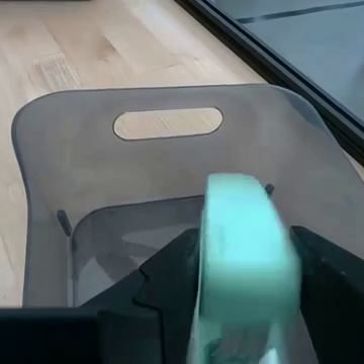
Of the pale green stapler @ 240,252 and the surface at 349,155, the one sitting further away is the surface at 349,155.
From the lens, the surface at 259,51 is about 317 millimetres away.
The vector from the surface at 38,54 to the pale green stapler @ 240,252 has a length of 297 millimetres.
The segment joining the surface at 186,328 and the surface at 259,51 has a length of 297 millimetres.
